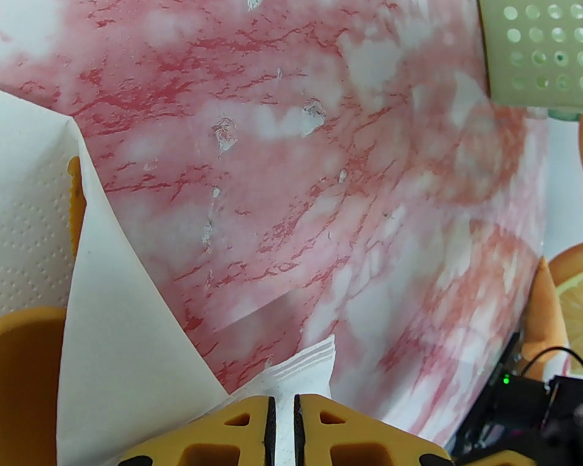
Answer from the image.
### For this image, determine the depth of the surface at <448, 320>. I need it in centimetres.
The depth is 22.9cm.

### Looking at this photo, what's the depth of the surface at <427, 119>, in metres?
Around 0.168m.

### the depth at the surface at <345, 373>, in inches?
About 5.8in from the camera.

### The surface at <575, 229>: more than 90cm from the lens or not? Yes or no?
No

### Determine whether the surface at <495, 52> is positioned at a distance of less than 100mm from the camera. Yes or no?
No

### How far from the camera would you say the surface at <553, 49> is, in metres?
I'd say 0.188m.

